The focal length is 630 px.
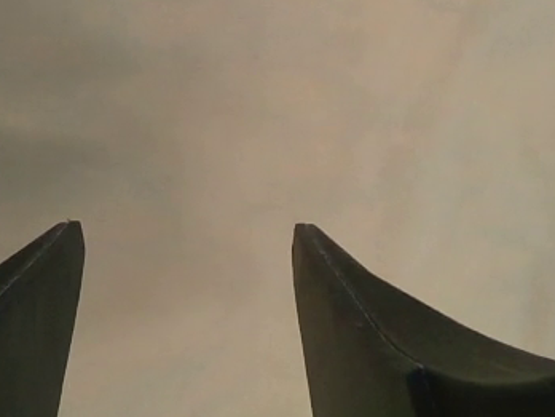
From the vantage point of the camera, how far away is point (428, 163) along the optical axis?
278 millimetres

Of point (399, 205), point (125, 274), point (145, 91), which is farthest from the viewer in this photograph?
point (399, 205)

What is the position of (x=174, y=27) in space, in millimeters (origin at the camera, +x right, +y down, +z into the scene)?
(-32, -56, 187)

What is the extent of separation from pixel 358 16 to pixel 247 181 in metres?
0.07

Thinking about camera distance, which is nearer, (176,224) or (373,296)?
(373,296)

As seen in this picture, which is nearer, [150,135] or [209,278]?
[150,135]

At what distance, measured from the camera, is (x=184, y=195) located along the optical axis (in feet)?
0.70

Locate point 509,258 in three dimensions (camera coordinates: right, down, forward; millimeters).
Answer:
(121, 25, 345)

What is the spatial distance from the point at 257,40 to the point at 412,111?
0.08 meters

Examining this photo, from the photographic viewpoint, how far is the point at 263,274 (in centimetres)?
24.9

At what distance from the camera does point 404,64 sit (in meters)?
0.25

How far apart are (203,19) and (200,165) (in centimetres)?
4.9

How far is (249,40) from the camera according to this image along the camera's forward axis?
0.20m

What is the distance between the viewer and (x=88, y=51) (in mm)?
175

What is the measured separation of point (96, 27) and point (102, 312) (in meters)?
0.10

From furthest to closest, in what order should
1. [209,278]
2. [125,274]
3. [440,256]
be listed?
[440,256] > [209,278] > [125,274]

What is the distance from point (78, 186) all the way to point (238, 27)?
0.237 feet

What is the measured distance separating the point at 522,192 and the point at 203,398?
0.19m

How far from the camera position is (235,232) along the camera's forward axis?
23.3cm

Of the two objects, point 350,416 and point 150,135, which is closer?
point 350,416

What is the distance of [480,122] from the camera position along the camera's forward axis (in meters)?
0.29

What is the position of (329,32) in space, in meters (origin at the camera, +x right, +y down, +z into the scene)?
(0.018, -0.062, 0.221)

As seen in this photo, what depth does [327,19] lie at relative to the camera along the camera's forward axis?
218 mm
